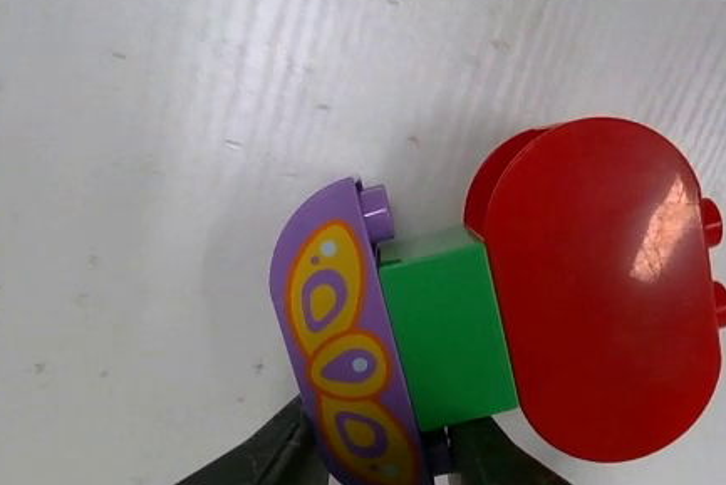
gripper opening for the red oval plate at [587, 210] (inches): 1.4
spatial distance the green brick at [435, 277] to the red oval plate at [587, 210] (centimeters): 2.7
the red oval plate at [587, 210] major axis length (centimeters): 6.0
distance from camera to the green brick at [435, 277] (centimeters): 10.9
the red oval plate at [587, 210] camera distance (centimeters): 10.8
